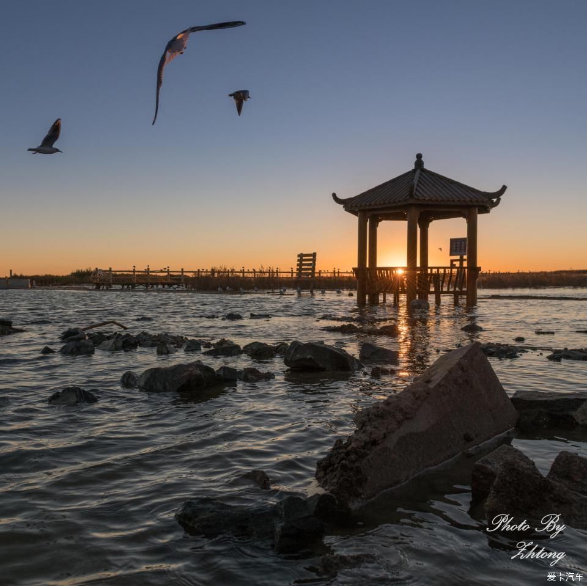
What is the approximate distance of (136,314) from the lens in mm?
21922

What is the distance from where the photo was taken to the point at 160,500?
12.1ft

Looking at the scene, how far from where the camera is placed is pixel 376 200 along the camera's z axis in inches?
891

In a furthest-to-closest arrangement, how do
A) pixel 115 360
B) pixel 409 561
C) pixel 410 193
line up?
pixel 410 193
pixel 115 360
pixel 409 561

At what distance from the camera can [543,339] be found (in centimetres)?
1310

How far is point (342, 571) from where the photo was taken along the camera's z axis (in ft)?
9.08

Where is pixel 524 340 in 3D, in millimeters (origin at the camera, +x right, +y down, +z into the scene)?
(5540, 1130, 12656)

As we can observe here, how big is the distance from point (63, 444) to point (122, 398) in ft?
6.25

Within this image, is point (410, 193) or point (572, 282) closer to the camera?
point (410, 193)

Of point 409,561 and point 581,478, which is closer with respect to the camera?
point 409,561

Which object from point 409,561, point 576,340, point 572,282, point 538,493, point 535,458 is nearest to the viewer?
point 409,561

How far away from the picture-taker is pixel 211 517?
3.23 metres

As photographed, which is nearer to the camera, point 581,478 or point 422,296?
point 581,478

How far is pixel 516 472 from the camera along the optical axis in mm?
3496

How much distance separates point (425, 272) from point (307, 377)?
16.9 m

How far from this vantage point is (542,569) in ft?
9.20

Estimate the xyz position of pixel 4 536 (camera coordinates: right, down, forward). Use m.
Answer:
(-1.72, 1.45, 3.14)

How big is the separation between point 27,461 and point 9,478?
34 cm

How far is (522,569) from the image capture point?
9.20ft

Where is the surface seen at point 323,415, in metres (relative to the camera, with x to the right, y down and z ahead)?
(0.34, 1.39, 5.96)

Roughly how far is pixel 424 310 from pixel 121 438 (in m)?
18.3

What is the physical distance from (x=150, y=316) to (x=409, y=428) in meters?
18.1

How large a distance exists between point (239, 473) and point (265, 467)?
249mm
